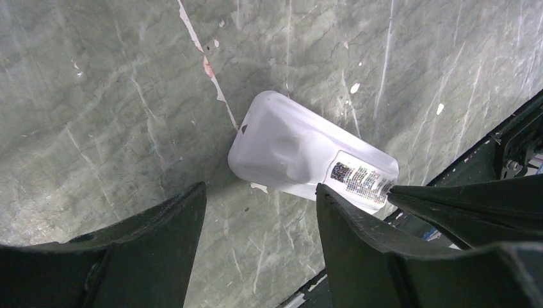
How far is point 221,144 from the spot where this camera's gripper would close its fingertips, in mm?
31

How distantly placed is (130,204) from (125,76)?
0.061 m

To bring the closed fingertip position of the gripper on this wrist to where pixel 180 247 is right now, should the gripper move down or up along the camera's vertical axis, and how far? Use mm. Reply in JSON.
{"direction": "down", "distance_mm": 19}

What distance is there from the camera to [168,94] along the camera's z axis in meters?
0.128

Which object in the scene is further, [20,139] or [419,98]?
[419,98]

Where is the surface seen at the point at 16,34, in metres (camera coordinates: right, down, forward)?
(-0.090, -0.043, 0.097)

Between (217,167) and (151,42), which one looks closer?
(151,42)

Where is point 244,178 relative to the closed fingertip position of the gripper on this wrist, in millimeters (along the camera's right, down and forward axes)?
(-8, -5, -1)

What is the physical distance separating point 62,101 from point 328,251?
124 mm

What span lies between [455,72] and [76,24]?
0.864ft

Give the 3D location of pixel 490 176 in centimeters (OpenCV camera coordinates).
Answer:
(26.8, 2.5, 33.3)

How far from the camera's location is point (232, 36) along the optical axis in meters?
0.134

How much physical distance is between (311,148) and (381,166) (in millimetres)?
66

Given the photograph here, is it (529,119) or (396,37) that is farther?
(529,119)

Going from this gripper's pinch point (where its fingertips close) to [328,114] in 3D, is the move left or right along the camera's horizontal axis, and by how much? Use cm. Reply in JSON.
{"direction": "right", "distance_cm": 4.4}

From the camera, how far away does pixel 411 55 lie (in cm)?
19.8

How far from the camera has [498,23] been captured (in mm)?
237

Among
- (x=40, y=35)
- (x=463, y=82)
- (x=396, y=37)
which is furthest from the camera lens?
(x=463, y=82)

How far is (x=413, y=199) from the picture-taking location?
15.7cm

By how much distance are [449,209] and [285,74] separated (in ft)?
0.358

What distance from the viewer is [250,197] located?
17.0 cm

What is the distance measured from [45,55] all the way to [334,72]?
0.142m

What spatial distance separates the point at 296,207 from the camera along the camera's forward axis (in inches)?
7.60

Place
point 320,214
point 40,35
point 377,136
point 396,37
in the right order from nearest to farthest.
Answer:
point 40,35
point 320,214
point 396,37
point 377,136

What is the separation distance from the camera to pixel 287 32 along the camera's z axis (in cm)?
14.6

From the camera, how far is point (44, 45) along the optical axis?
0.102 metres

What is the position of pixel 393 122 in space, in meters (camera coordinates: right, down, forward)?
(0.095, -0.025, 0.213)
